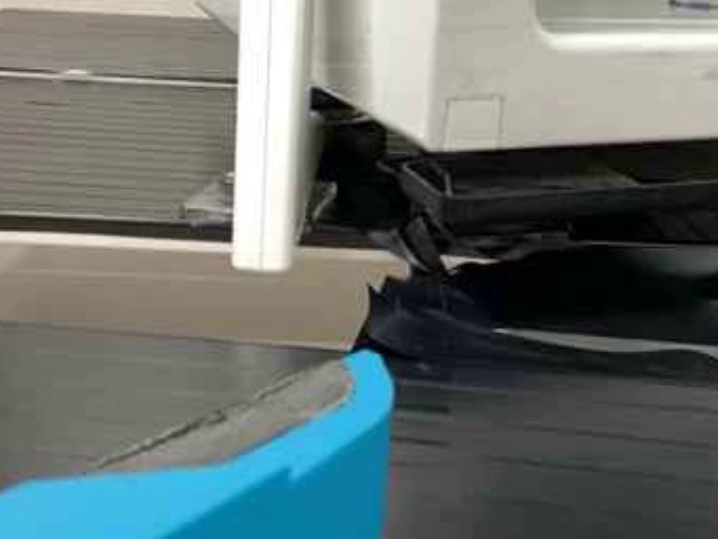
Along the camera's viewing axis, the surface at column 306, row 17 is 0.277 m out.
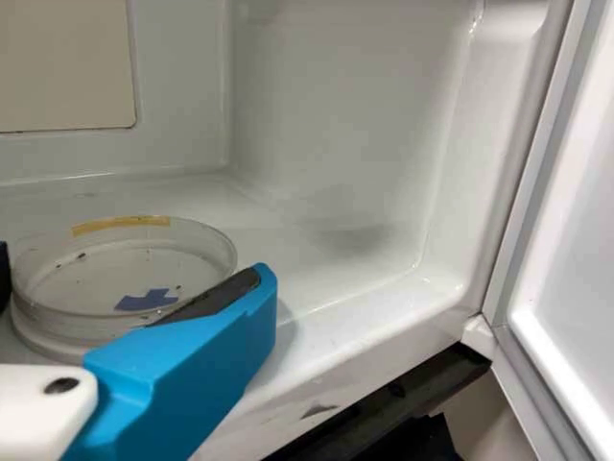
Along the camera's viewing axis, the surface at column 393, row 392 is 0.165 m out.
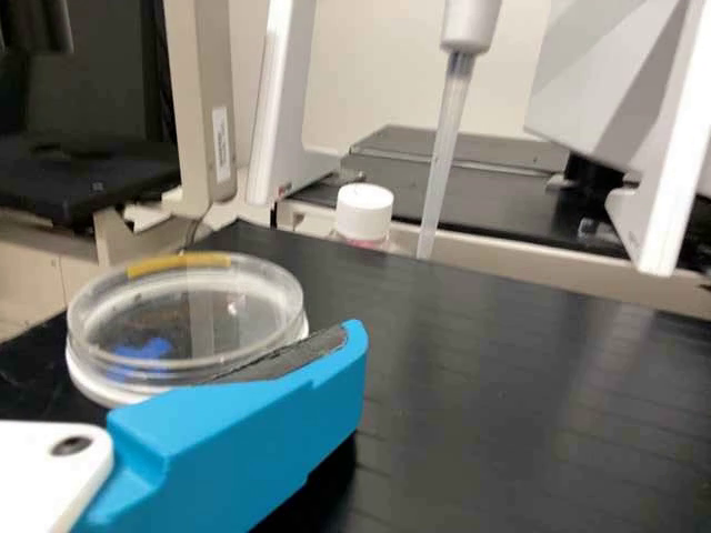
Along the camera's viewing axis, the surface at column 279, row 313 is 0.220 m out.
